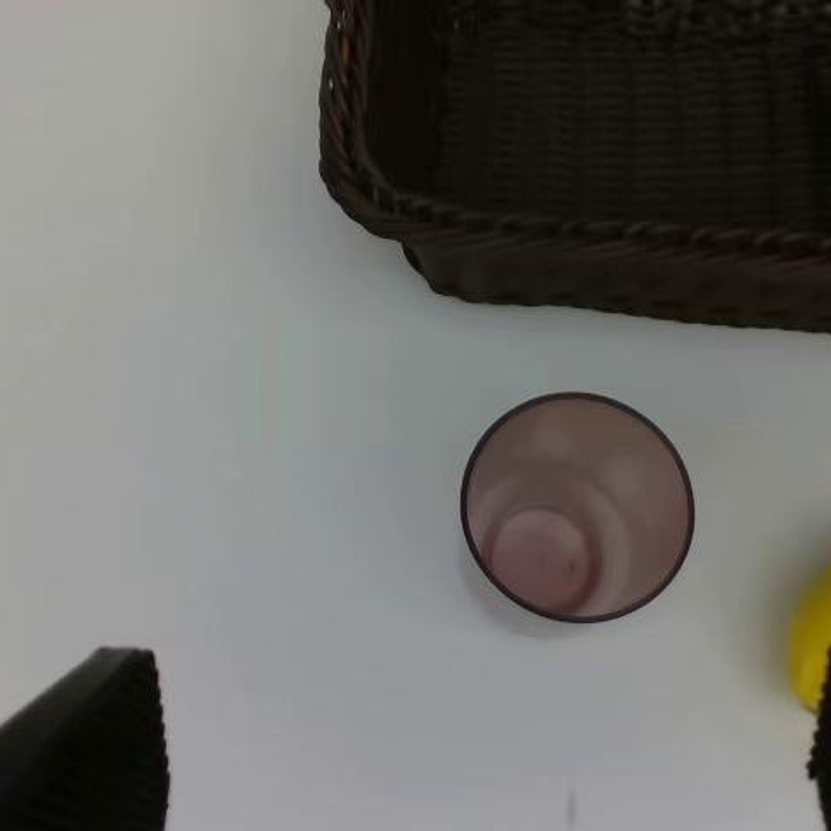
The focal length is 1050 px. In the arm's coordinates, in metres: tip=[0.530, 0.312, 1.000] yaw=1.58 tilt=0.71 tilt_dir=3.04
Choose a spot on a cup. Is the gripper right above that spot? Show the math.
Cup: at (577, 497)
Going straight down, the gripper lands at: (402, 728)
Offset right in the picture: about 0.068 m
Offset up in the picture: about 0.084 m
Picture right, in the arm's axes = (cos(yaw), sin(yaw)) = (cos(1.58), sin(1.58)) = (-0.009, 1.000)
Picture up, in the arm's axes = (-sin(yaw), cos(yaw)) = (-1.000, -0.009)
Move = offset right * picture right + offset up * picture up = 0.068 * (-0.009, 1.000) + 0.084 * (-1.000, -0.009) = (-0.085, 0.067) m
New position = tip + move = (0.530, 0.312) + (-0.085, 0.067) = (0.445, 0.379) m
Length of the move = sqrt((-0.085)^2 + 0.067^2) = 0.108 m
Lined up (within 0.02 m)? 0.108 >= 0.02, so no
